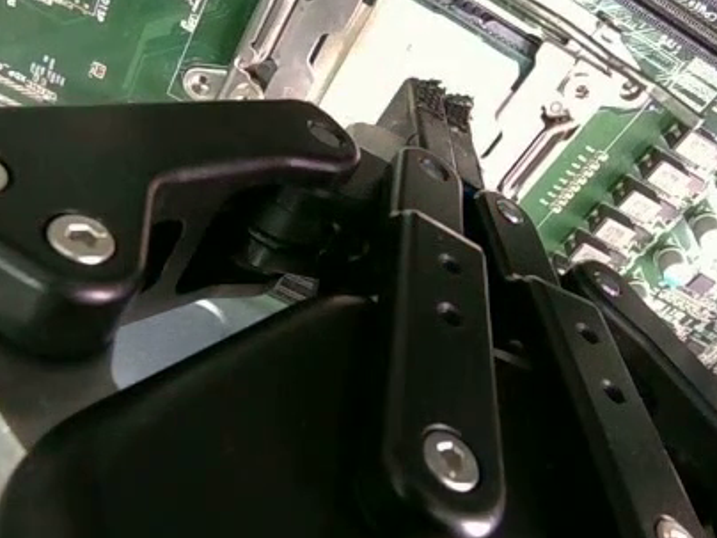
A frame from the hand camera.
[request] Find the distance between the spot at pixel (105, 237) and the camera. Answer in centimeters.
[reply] about 7.6 centimetres
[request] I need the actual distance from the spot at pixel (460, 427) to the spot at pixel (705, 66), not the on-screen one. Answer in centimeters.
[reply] about 13.8 centimetres
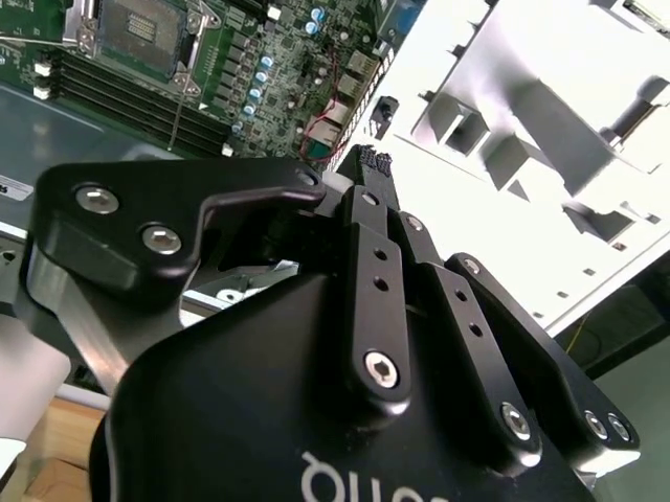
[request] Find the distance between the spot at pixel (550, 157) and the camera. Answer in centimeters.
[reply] about 27.3 centimetres
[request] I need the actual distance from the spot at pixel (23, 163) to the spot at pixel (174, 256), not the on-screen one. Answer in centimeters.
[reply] about 28.9 centimetres
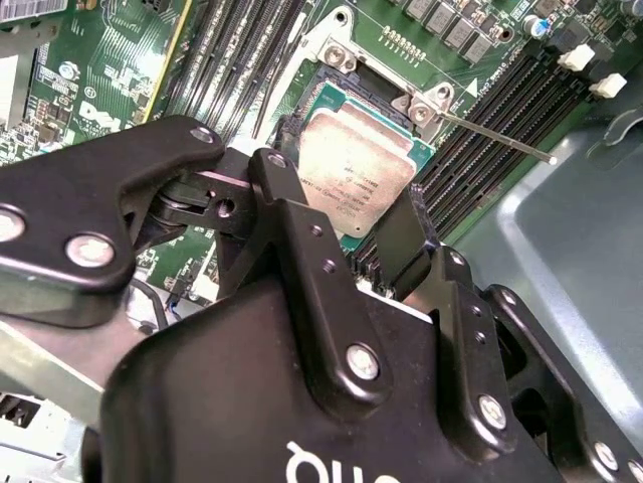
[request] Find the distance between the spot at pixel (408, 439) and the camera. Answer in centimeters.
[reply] about 6.7 centimetres
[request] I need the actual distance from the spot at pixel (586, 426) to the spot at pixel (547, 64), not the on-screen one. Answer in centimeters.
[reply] about 14.0 centimetres
